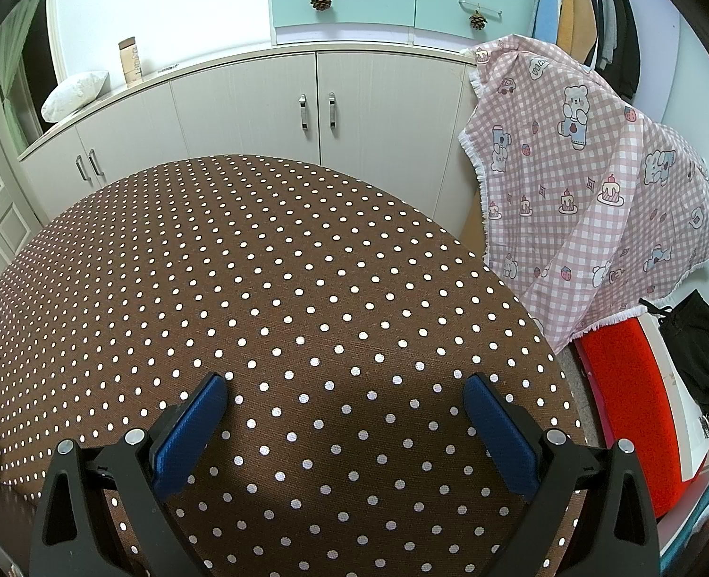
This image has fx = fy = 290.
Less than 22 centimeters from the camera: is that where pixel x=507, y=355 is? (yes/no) Yes.
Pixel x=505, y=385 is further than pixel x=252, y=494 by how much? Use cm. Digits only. 2.7
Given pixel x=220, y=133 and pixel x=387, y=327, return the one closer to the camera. pixel x=387, y=327
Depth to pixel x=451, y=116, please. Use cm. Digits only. 65.6
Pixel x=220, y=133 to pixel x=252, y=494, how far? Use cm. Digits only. 80.1
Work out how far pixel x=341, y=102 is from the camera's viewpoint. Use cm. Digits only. 61.9
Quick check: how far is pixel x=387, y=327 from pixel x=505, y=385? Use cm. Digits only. 5.9
